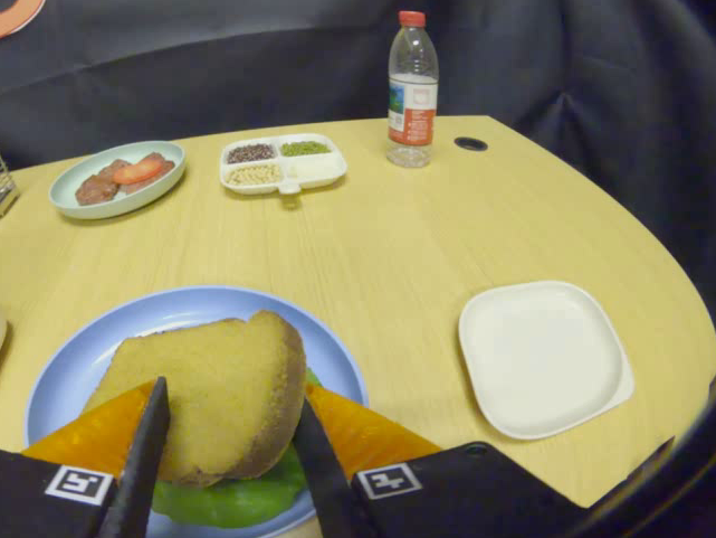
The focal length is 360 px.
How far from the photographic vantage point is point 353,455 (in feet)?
0.30

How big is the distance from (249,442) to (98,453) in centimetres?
4.8

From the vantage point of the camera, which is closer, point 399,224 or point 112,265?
point 112,265

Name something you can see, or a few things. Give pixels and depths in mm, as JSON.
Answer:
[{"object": "golden-brown bread slice", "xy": [215, 394], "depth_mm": 118}, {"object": "round pale-blue plate", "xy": [181, 310], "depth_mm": 237}]

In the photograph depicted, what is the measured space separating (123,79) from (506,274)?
753 millimetres

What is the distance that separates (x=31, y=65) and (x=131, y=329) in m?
0.72

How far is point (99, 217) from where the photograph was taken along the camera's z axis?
0.34m

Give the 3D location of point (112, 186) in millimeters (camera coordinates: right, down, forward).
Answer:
(-320, -124, 384)

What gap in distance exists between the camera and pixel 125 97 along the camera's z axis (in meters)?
0.53

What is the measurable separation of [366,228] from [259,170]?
17.2 centimetres

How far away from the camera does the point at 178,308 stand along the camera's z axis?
0.776ft

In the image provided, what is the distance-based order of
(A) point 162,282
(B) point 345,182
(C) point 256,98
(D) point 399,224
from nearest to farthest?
1. (A) point 162,282
2. (D) point 399,224
3. (B) point 345,182
4. (C) point 256,98

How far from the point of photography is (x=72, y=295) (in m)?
0.25

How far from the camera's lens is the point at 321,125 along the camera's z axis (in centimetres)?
61.0

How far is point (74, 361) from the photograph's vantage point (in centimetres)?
17.9

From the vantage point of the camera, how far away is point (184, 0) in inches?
17.61

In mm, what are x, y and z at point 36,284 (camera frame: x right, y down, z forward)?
(-307, 29, 249)

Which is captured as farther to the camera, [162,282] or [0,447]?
[162,282]
